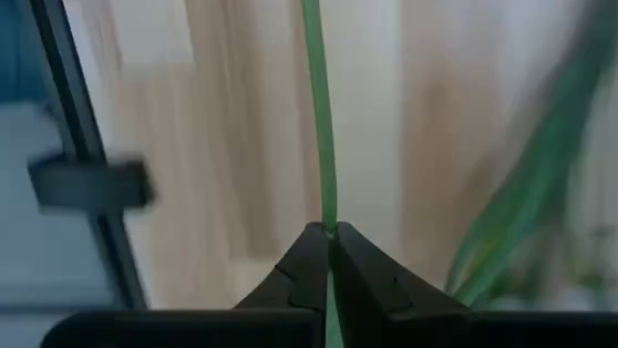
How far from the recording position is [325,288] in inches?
2.64

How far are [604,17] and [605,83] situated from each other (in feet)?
0.084

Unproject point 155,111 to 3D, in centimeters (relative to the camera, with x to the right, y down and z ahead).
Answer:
(-7.2, -2.9, 16.5)

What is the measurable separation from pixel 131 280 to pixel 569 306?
23.2cm

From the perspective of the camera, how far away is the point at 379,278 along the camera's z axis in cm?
7.1

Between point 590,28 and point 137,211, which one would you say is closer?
point 590,28

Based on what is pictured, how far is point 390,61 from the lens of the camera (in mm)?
151

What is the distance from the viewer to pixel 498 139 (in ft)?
0.521

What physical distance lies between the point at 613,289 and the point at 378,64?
15.9 centimetres

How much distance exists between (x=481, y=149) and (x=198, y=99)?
5.02 inches

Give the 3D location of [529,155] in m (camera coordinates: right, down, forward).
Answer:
(0.096, -0.008, 0.160)

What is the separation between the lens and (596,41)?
0.470ft

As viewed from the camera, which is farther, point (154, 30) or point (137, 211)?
point (137, 211)

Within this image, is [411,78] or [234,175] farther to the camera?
[234,175]

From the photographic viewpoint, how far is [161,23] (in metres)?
0.151

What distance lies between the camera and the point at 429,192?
0.169 m

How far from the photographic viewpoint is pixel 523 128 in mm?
156
